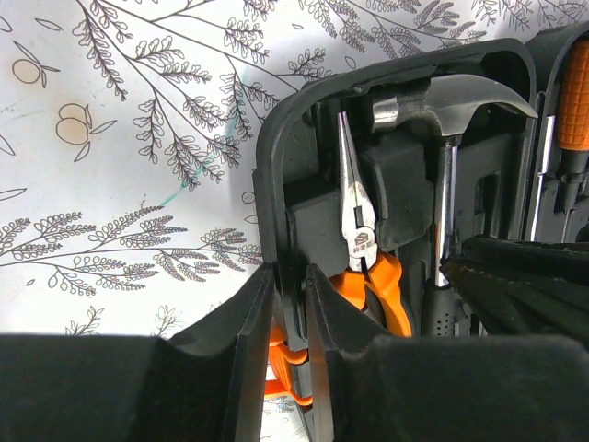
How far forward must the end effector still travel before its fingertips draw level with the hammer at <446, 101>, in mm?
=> Something like 52 mm.
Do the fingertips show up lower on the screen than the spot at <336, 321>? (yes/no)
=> No.
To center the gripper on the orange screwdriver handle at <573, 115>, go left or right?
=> The orange screwdriver handle at <573, 115>? right.
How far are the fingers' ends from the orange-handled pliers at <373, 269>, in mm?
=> About 47 mm.
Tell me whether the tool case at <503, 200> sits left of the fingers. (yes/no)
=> No.
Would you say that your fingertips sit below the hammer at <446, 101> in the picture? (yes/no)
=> Yes.
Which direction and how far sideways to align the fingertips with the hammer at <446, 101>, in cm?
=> For the hammer at <446, 101>: 6.6 cm to the right.
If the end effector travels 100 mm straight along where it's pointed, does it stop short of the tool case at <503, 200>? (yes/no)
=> No.
